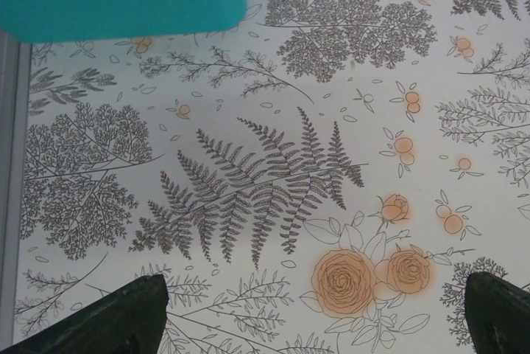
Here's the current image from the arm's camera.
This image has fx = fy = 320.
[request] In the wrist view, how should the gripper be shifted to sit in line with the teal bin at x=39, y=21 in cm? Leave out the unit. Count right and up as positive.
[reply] (-19.0, +7.6)
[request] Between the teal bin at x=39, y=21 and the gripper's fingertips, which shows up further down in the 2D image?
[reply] The gripper's fingertips.
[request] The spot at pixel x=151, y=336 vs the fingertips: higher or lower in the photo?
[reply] Lower.
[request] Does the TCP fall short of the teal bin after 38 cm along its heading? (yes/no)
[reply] No.
